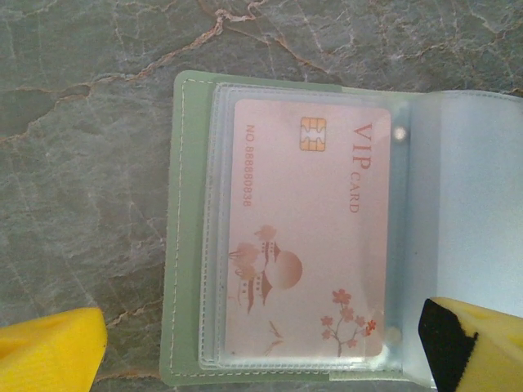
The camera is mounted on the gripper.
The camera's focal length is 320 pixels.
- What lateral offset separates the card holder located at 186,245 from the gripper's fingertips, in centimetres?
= left 2.5
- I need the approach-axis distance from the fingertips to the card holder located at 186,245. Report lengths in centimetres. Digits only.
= 2.1
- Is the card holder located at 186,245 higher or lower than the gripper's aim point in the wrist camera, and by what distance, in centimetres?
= up 1.0
